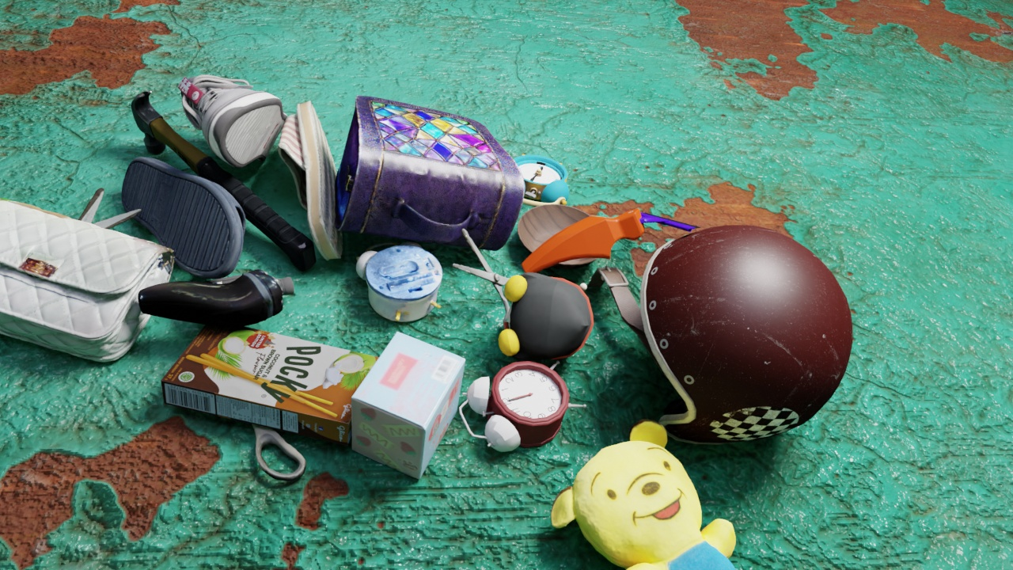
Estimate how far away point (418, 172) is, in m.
0.834
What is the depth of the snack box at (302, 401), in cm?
74.2
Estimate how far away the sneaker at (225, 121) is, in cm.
89.9
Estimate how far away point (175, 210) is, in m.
0.822
